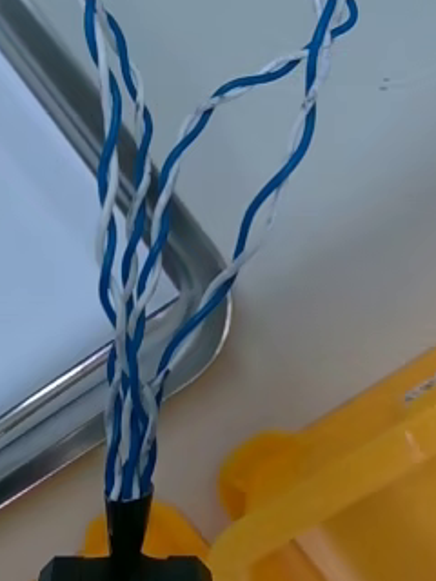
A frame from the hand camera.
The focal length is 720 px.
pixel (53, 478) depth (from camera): 32.5 centimeters.
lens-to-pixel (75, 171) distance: 28.4 centimeters.
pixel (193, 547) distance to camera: 32.1 centimeters.
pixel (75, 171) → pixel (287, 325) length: 10.9 centimeters.
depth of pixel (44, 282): 29.6 centimeters.
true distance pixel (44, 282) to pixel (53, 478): 9.3 centimeters.
